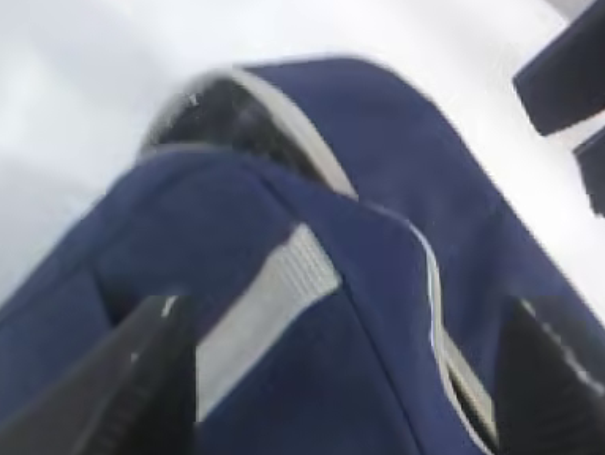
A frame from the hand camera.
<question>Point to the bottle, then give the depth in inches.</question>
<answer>Can't see any bottle</answer>
<question>Give the pixel coordinates of the bag.</question>
<answer>(349,424)</answer>
<question>Need depth of the point at (46,62) from the camera. I need it in inches. Digits only.</question>
<answer>20.0</answer>
